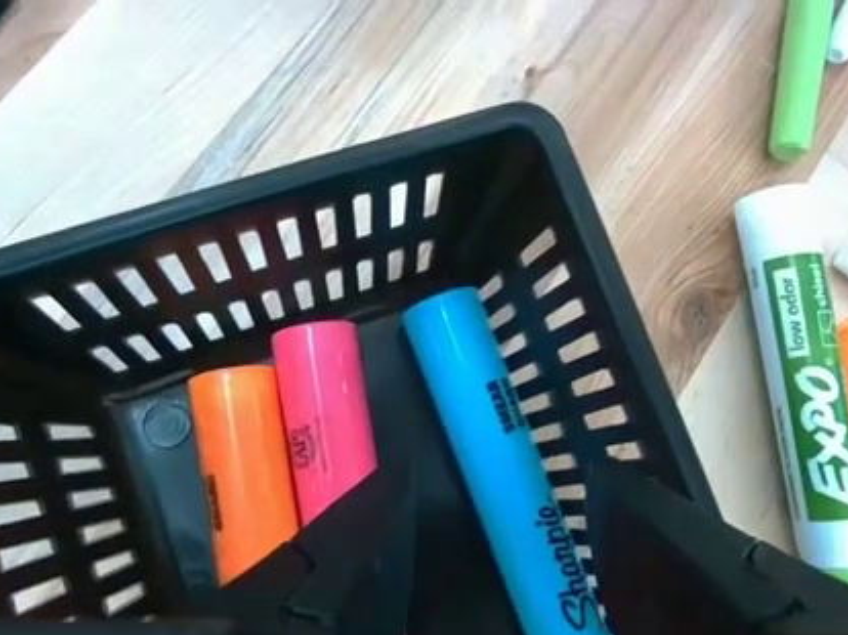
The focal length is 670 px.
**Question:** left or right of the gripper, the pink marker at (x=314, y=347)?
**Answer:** Left.

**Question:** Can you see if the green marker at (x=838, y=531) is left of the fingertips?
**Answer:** No.

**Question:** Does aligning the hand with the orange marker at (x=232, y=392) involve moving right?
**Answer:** No.

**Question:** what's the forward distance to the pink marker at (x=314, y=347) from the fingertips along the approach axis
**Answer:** Approximately 0.033 m.

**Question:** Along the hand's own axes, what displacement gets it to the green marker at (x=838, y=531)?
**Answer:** Right by 0.081 m; down by 0.031 m; forward by 0.035 m.

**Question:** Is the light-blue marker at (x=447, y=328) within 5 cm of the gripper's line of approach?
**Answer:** Yes.

